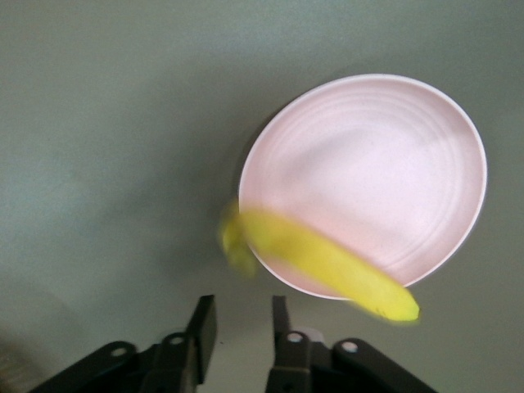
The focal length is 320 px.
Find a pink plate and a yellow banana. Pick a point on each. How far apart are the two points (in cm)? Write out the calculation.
Pink plate: pixel (373, 159), depth ≈ 26.4 cm
Yellow banana: pixel (275, 237), depth ≈ 21.0 cm
Difference in the image plane ≈ 10.2 cm
Depth difference = 26.4 - 21.0 = 5.4 cm
Distance = sqrt(difference in the image plane^2 + depth difference^2) = sqrt(10.2^2 + 5.4^2) = 11.5 cm
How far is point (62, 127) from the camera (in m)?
0.259
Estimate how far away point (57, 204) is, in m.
0.287
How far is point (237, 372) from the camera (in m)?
0.372
